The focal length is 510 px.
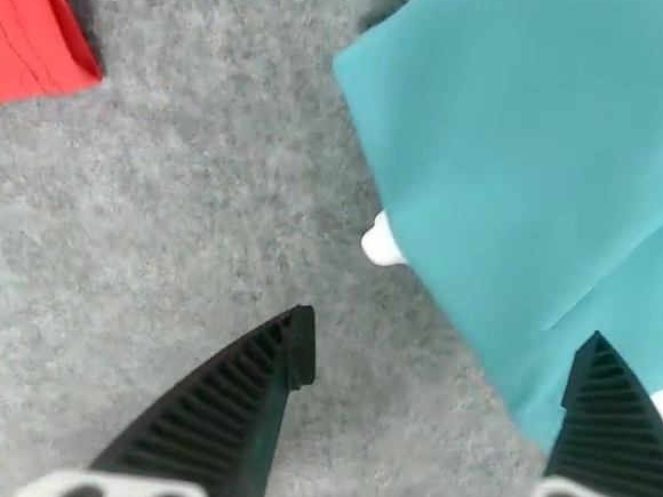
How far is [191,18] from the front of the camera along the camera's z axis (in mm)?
177

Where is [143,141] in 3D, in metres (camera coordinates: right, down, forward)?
(-0.071, -0.041, 0.198)

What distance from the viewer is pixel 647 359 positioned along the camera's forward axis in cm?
14.6

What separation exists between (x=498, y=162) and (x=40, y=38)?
16.2cm

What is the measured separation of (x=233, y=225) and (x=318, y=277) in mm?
41

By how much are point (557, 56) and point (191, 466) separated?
121mm

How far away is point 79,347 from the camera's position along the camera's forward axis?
9.54 inches

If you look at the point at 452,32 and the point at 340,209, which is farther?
the point at 340,209

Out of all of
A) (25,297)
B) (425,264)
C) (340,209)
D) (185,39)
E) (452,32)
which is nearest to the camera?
(452,32)

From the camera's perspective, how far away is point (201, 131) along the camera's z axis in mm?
195

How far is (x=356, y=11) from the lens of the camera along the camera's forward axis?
17.3 cm

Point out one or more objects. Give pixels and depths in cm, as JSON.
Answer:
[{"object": "teal shirt", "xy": [545, 158], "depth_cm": 13.3}, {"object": "small white tag", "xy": [383, 243], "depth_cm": 16.8}, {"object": "red shirt", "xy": [30, 33], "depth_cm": 18.3}]

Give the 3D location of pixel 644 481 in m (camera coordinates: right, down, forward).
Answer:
(0.047, 0.035, 0.076)

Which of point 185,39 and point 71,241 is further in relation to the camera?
point 71,241

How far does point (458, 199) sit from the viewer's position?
144mm

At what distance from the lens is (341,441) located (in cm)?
25.5

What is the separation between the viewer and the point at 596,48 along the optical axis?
12.3 cm
